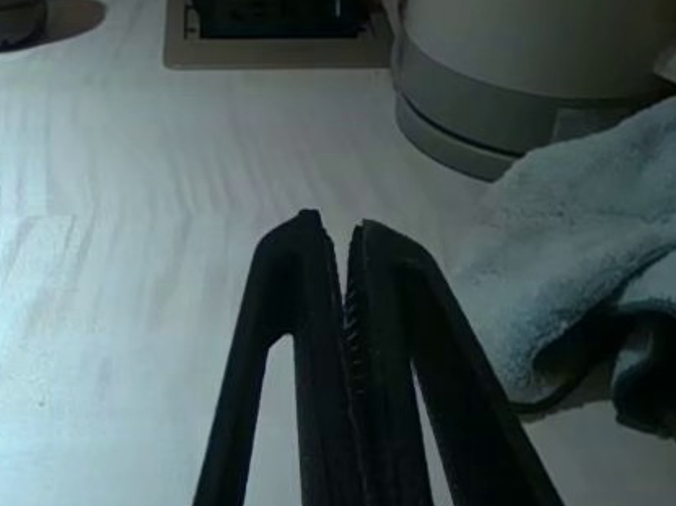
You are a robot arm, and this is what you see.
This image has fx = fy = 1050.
From where the picture was taken, point [476, 4] is about 0.480 m away.
Point [160, 17] lies at roughly 0.654 m from the camera.
Along the camera's viewing axis, point [383, 95] is 0.585 m out.
